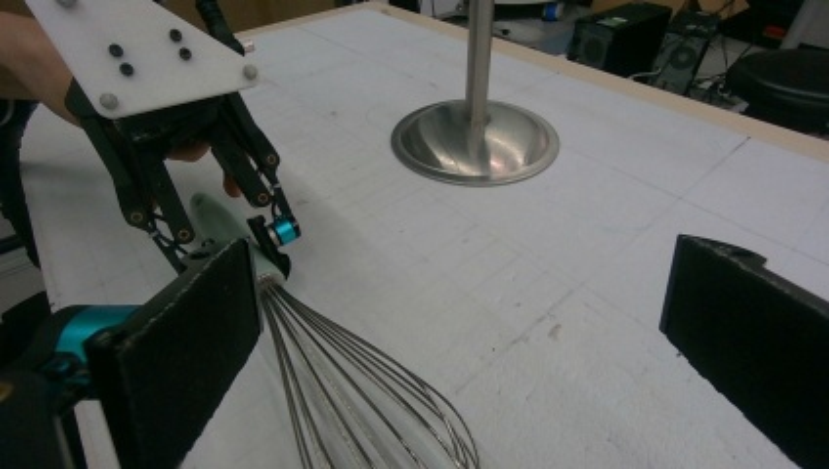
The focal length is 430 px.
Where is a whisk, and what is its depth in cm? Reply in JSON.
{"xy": [372, 419], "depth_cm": 19.7}
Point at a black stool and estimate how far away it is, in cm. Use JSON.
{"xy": [779, 79], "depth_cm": 90.7}
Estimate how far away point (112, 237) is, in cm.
30.0
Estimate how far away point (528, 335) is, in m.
0.227
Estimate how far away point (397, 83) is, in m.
0.479
